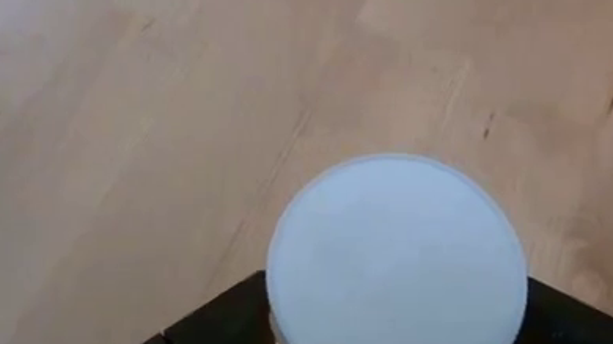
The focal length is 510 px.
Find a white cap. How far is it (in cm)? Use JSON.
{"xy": [398, 277], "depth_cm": 8.7}
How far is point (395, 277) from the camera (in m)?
0.087
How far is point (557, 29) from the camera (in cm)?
18.8
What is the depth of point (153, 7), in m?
0.193
